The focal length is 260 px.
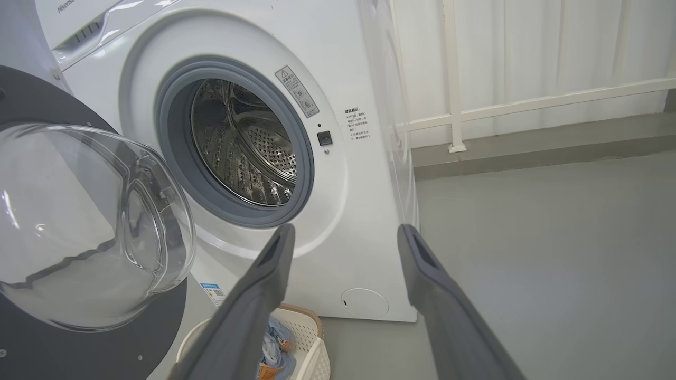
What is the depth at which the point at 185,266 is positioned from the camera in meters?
0.397

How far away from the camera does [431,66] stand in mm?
948

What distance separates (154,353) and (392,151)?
460 millimetres

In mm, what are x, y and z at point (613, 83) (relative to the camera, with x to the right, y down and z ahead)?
(948, -364, 824)

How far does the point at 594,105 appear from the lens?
934 millimetres

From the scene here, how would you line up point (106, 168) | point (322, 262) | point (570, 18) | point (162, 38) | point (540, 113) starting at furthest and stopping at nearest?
1. point (540, 113)
2. point (570, 18)
3. point (322, 262)
4. point (162, 38)
5. point (106, 168)

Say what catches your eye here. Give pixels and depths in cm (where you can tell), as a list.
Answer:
- white railing (527, 103): 91.3 cm
- machine (343, 210): 43.6 cm
- basket (309, 342)

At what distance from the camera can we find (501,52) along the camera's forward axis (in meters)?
0.869

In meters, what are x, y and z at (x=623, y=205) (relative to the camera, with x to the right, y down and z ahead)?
(0.819, 0.044, 0.691)

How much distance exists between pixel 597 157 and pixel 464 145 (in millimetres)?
459

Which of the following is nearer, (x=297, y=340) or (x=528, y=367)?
(x=528, y=367)

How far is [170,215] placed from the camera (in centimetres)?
39.2

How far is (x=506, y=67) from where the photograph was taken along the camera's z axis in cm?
88.1

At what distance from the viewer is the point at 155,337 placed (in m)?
0.377

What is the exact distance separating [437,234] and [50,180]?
0.839 meters

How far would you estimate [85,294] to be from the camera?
283mm

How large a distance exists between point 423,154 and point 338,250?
0.770 meters

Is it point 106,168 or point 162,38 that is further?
point 162,38
